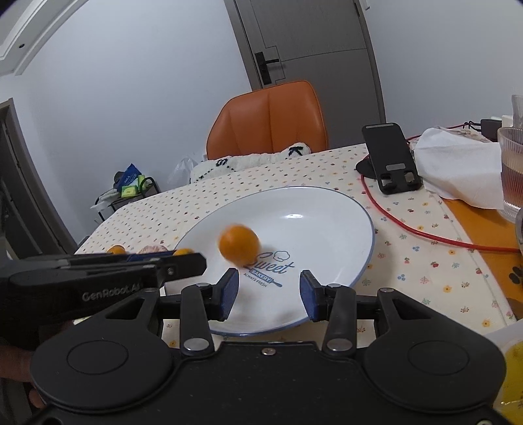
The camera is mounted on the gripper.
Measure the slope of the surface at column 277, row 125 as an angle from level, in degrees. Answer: 75
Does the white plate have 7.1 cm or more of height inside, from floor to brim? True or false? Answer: false
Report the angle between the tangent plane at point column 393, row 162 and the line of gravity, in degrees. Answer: 52
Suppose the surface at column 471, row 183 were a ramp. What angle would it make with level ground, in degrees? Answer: 84
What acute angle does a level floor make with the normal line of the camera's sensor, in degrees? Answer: 28
